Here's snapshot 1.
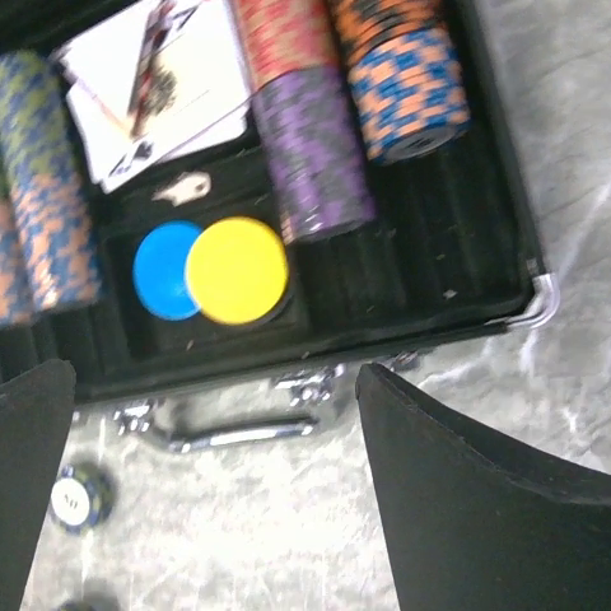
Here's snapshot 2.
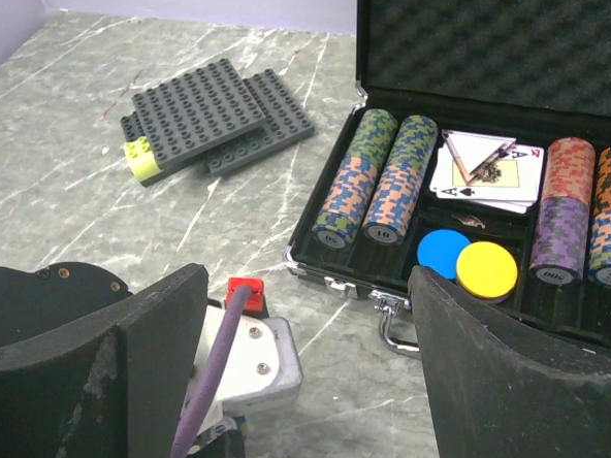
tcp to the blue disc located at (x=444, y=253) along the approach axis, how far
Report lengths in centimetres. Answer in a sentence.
The blue disc located at (x=444, y=253) lies ahead of the gripper tips, along the gripper axis, by 15.4 cm.

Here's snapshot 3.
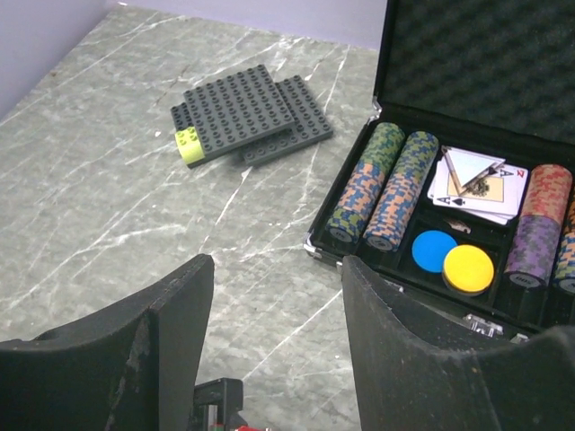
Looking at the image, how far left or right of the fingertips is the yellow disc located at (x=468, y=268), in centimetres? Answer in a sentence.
To line the gripper up with the yellow disc located at (x=468, y=268), it needs to move 19.1 cm right.

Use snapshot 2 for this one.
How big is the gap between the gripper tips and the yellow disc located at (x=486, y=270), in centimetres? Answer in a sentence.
The gap from the gripper tips to the yellow disc located at (x=486, y=270) is around 27.2 cm.

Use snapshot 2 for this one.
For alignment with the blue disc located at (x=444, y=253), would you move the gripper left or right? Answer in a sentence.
Horizontally, the blue disc located at (x=444, y=253) is offset from the gripper to the right.

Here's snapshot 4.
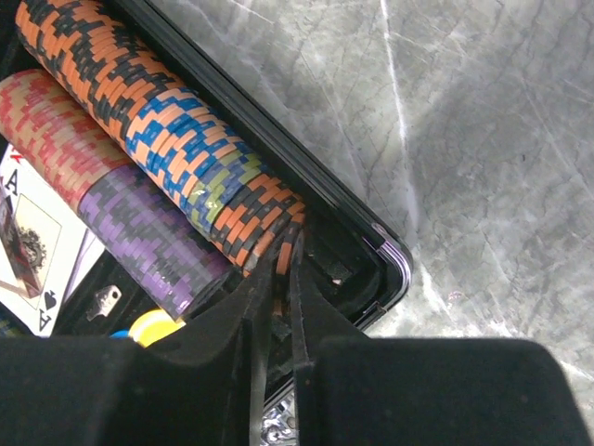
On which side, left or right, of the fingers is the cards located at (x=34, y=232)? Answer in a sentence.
With respect to the fingers, the cards located at (x=34, y=232) is located on the left.

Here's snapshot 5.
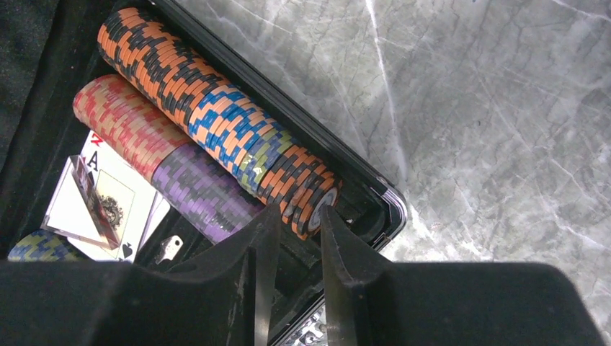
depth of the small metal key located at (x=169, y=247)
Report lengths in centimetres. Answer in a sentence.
The small metal key located at (x=169, y=247) has a depth from the camera of 23.7 cm.

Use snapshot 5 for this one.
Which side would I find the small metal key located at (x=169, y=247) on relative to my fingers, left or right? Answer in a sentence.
The small metal key located at (x=169, y=247) is positioned to the gripper's left.

